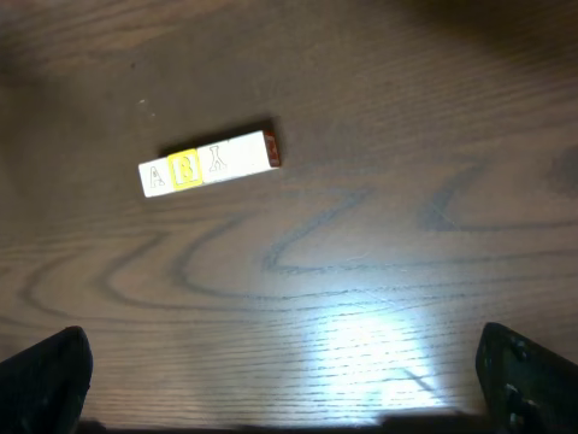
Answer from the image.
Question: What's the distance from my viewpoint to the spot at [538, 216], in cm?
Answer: Roughly 28.3 centimetres from the viewpoint.

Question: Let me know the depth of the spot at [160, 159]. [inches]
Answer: 13.0 inches, roughly.

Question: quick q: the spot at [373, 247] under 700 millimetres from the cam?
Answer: Yes

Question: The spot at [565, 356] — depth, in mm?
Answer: It's about 289 millimetres away.

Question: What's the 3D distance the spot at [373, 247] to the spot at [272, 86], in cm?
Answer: Roughly 15.7 centimetres in a straight line.

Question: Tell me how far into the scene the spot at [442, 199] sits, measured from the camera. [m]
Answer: Looks like 0.300 metres.

